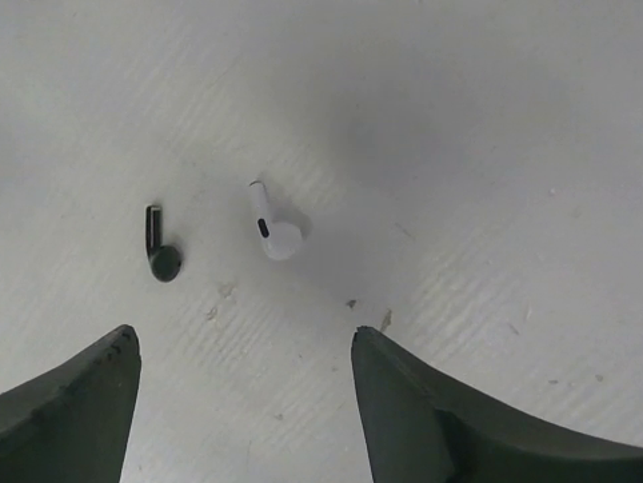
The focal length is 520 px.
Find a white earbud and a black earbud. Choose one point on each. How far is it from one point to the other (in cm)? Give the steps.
White earbud: pixel (280, 238), depth ≈ 21.5 cm
Black earbud: pixel (164, 258), depth ≈ 22.0 cm
Difference in the image plane ≈ 5.0 cm
Depth difference = 22.0 − 21.5 = 0.5 cm
Distance = √(difference in the image plane² + depth difference²) = √(5.0² + 0.5²) = 5.0 cm
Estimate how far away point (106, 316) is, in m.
0.238
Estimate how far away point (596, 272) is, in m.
0.196
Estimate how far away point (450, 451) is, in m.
0.079
